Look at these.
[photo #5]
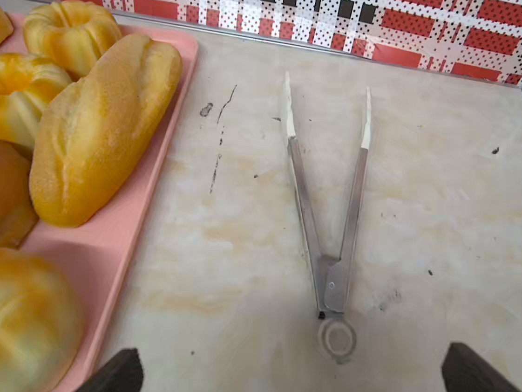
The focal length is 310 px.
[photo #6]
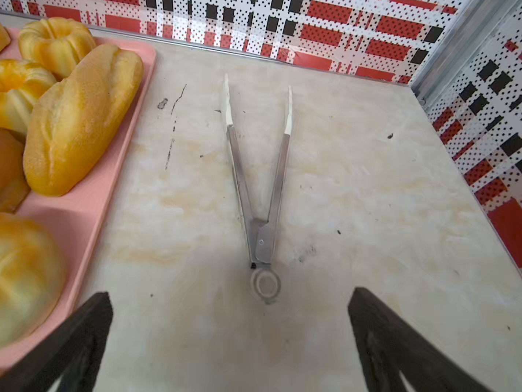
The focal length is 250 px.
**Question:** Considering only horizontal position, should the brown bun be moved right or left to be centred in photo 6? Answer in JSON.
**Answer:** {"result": "right"}

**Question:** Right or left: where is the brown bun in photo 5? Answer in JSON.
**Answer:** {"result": "left"}

